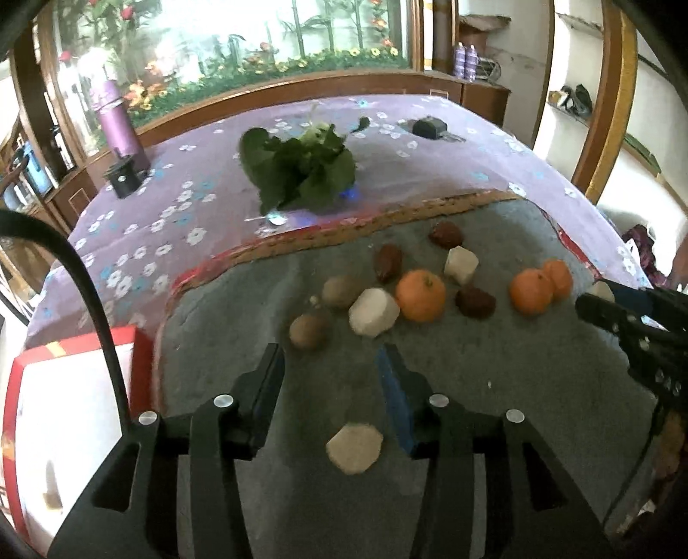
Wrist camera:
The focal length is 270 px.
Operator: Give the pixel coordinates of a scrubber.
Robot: No scrubber in view, so I can't say.
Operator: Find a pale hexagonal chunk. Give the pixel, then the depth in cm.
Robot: (354, 447), 11 cm
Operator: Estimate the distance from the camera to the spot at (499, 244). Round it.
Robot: 20 cm
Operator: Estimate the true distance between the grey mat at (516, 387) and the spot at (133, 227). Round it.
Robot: 43 cm
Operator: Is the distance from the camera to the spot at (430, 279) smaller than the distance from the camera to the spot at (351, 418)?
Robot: No
